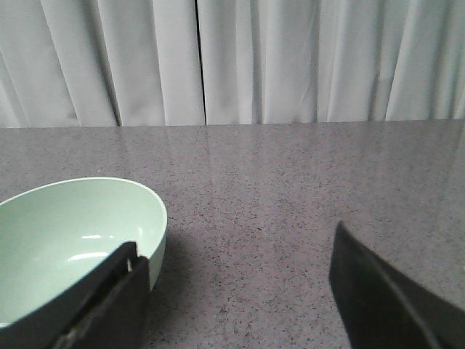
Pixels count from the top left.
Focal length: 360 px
**Does aligning the hand with the pale green bowl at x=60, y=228 involve moving right?
[A] No
[B] Yes**
[A] No

**What's the z-distance of the pale green bowl from the camera?
[A] 77.3 centimeters
[B] 42.0 centimeters**
[B] 42.0 centimeters

